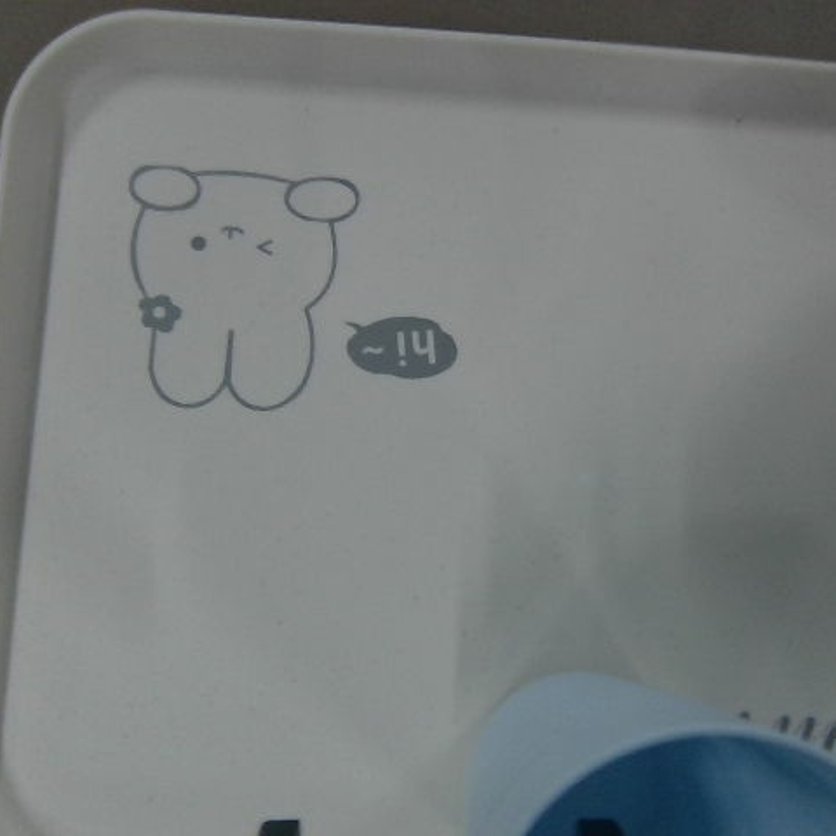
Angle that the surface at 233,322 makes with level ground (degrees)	1
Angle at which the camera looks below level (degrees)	84
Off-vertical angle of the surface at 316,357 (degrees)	90
